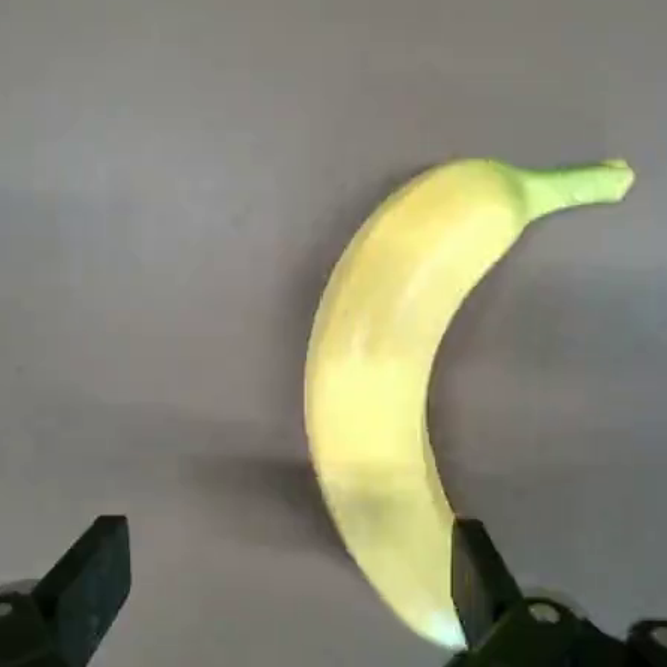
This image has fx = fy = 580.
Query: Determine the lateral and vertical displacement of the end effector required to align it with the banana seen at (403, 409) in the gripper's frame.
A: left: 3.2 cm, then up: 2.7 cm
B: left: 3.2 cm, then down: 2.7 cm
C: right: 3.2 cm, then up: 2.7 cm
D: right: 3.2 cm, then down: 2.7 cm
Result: C
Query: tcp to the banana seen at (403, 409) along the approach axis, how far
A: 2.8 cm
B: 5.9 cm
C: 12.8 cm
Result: A
